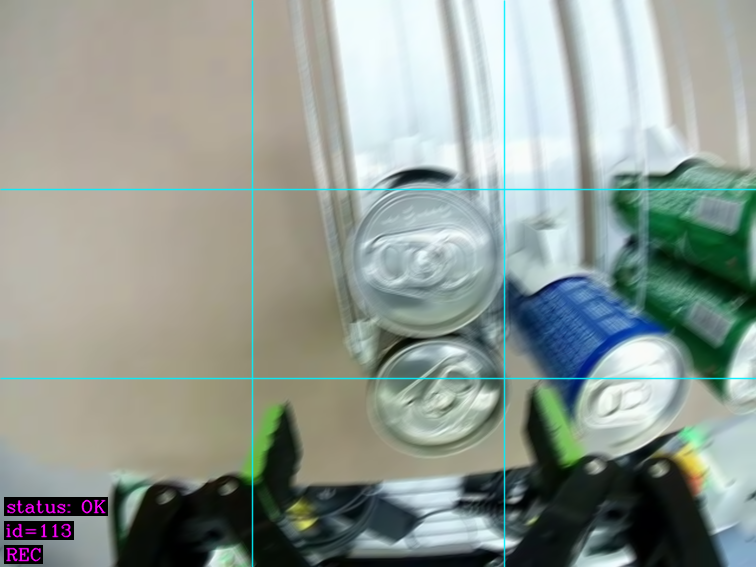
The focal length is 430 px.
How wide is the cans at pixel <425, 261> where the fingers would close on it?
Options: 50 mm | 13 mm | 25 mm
50 mm
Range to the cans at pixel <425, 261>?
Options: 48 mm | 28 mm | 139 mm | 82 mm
139 mm
